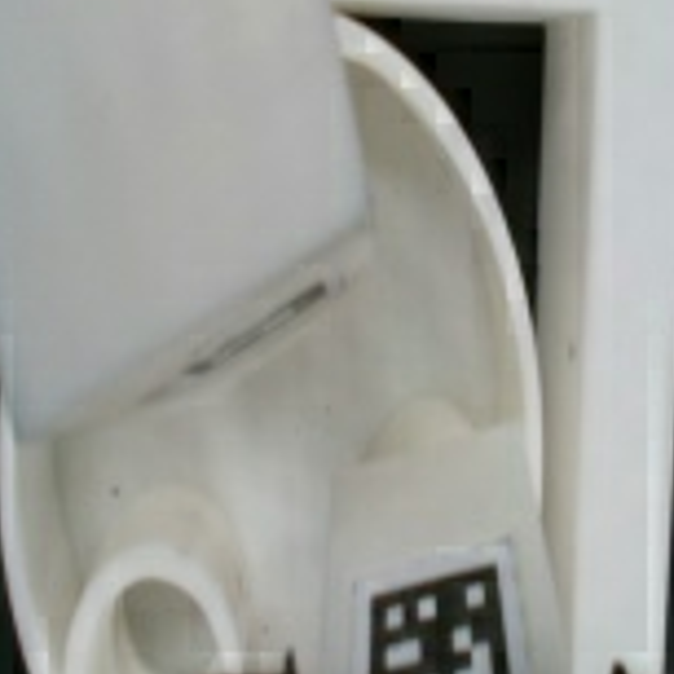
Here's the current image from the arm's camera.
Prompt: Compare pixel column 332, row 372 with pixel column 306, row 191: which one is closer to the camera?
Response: Pixel column 306, row 191.

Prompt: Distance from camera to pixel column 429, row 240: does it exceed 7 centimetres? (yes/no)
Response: Yes.

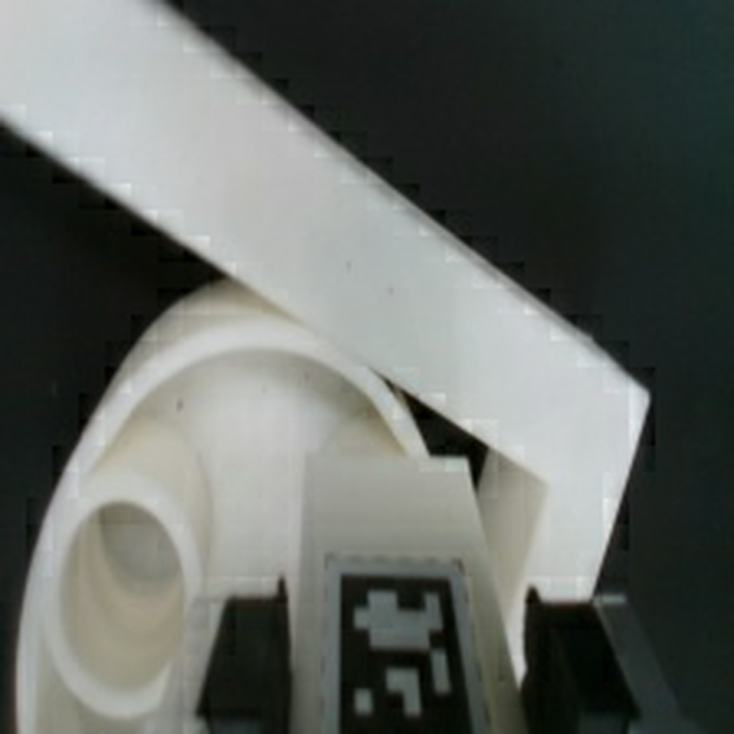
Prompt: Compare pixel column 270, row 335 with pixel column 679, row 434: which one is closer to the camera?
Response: Pixel column 270, row 335.

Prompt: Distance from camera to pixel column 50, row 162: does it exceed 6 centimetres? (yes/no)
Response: Yes.

